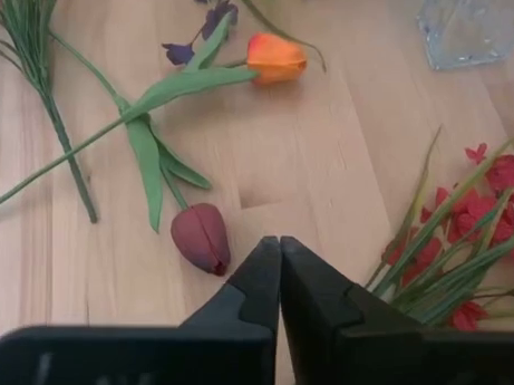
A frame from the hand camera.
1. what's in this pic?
Several flowers and green stems, including tulips and a red spray, lie on a light wooden surface with a clear glass-like container in the top right corner and a black gripper at the bottom.
2. Robot, how far forward along the gripper's axis is the red-flowered spray seen at (494, 225) from your fingertips? [inches]
3.6
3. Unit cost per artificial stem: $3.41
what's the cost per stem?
It's $3.41 per stem.
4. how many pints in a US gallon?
8 pints
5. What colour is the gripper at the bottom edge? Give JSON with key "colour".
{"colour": "black"}
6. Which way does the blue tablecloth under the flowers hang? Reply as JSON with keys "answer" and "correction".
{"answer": null, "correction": "There's no blue tablecloth; the flowers lie on a bare light wood surface."}
7. Would moving the gripper 2 inches in its pointing direction leave it still before the dark red tulip bud seen at (201, 237)?
Yes
